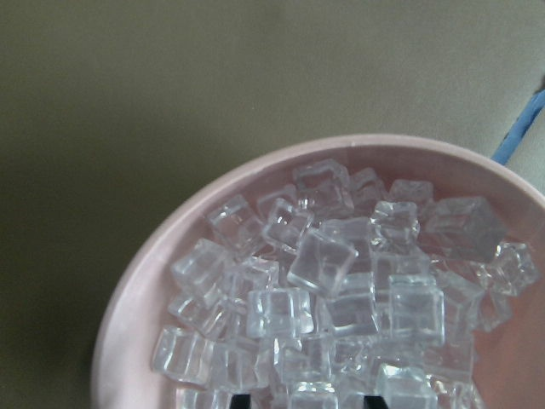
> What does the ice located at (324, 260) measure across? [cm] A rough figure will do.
around 2 centimeters
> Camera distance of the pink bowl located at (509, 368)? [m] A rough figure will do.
around 0.20 meters
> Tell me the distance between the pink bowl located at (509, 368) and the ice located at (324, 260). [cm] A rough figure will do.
around 12 centimeters
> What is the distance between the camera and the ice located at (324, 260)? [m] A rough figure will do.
around 0.17 meters
